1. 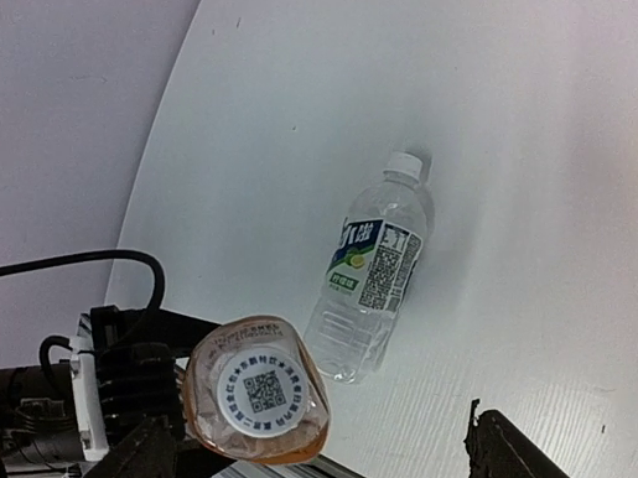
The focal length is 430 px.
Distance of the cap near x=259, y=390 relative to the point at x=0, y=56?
Somewhere around 64.9 centimeters.

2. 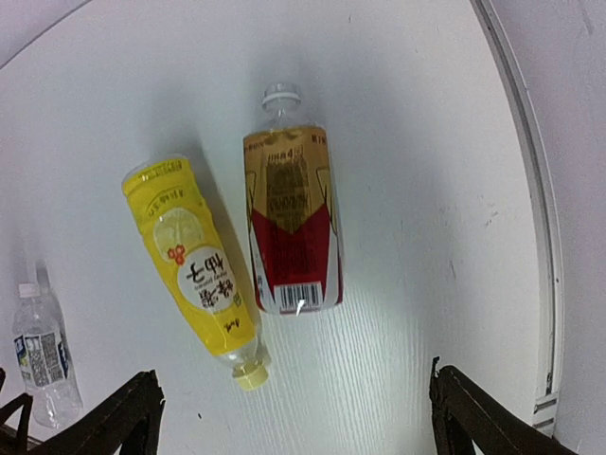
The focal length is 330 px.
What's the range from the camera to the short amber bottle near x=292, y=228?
Depth: 22.7 centimeters.

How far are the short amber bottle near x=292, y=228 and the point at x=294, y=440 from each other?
Roughly 23.7 centimeters.

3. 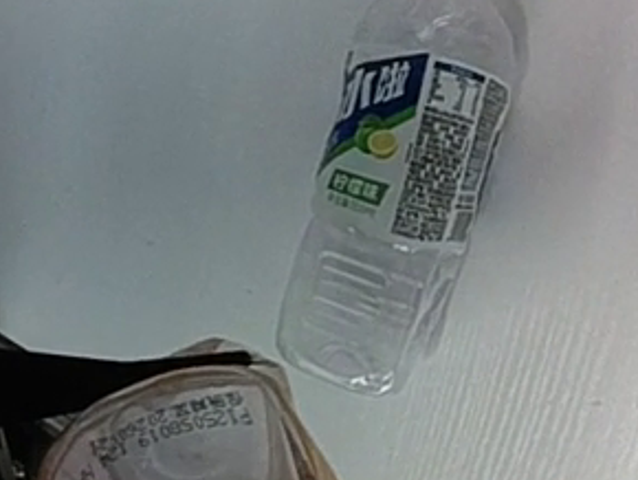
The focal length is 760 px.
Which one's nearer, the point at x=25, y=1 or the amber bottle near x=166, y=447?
The amber bottle near x=166, y=447 is nearer.

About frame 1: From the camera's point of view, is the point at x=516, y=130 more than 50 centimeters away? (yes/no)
No.

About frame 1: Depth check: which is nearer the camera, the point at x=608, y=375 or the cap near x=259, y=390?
Should be the cap near x=259, y=390.

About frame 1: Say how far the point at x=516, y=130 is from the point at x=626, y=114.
Looks like 10.2 centimeters.

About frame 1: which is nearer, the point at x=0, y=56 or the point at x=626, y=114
Going with the point at x=626, y=114.

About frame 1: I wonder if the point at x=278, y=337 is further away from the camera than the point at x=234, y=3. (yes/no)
No.

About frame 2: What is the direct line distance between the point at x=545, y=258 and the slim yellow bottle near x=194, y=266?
It comes to 32.7 centimeters.

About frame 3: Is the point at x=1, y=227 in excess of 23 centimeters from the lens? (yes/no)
Yes.

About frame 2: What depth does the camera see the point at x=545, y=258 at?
25.6 centimeters from the camera.

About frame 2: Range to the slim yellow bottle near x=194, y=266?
24.7 centimeters from the camera.

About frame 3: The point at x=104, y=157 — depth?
It's roughly 46.4 centimeters from the lens.

